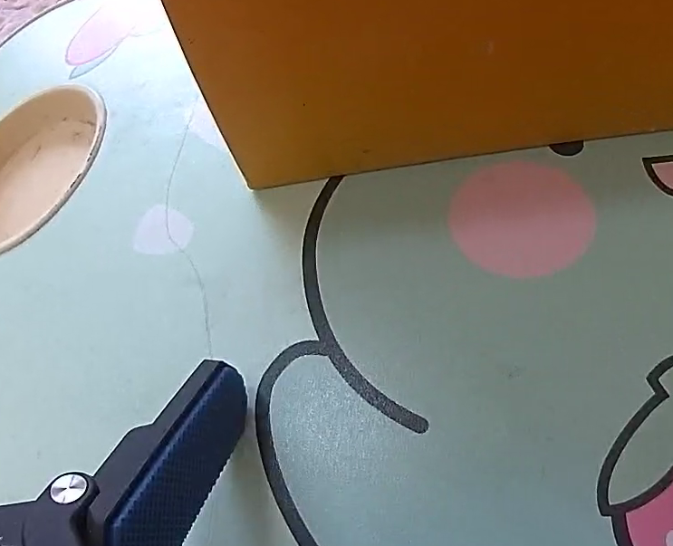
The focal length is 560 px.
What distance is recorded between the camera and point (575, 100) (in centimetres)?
12.2

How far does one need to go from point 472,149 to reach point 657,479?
92 mm

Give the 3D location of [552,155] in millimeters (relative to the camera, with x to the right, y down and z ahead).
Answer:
(57, -32, 139)

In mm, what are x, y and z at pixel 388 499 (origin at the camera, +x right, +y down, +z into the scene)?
(8, 46, 107)

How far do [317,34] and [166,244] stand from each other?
2.97 inches

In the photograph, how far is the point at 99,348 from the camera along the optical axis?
0.461 ft

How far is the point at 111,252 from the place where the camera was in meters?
0.156

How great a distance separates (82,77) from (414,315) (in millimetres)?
174

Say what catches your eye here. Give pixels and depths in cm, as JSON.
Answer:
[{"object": "table", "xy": [29, 346], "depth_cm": 14.6}]

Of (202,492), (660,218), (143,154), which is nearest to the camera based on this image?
(202,492)

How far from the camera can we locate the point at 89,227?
16.3 centimetres

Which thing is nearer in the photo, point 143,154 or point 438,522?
point 438,522

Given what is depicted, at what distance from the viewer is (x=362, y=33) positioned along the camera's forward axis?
0.104 metres

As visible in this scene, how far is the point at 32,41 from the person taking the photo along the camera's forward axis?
0.239m

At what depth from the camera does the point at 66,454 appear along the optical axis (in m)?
0.127

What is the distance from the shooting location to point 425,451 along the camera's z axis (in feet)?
0.361

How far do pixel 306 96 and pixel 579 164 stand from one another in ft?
0.243

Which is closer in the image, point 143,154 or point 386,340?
point 386,340
